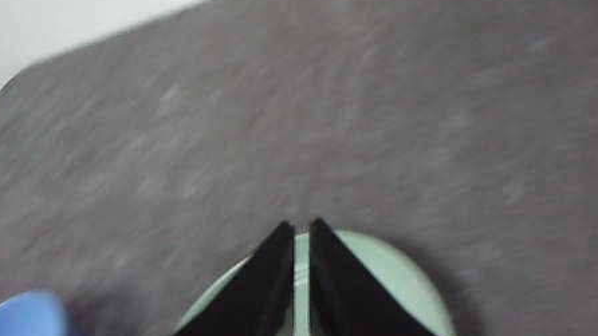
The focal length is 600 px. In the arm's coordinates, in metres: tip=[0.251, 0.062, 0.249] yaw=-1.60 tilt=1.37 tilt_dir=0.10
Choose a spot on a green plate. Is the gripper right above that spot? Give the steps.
Green plate: pixel (423, 305)
Where the gripper would land: below the picture
Offset right in the picture ≈ -0.042 m
Offset up in the picture ≈ 0.126 m
Picture right, in the arm's axes = (cos(yaw), sin(yaw)) = (cos(-1.60), sin(-1.60)) = (-0.029, -1.000)
Picture up, in the arm's axes = (-sin(yaw), cos(yaw)) = (1.000, -0.029)
Move = offset right × picture right + offset up × picture up = -0.042 × (-0.029, -1.000) + 0.126 × (1.000, -0.029) = (0.127, 0.038) m
Target = tip + move = (0.251, 0.062) + (0.127, 0.038) = (0.378, 0.100) m
Distance to move = √(0.127² + 0.038²) = 0.133 m
Lined up (within 0.02 m)? 0.133 ≥ 0.02, so no
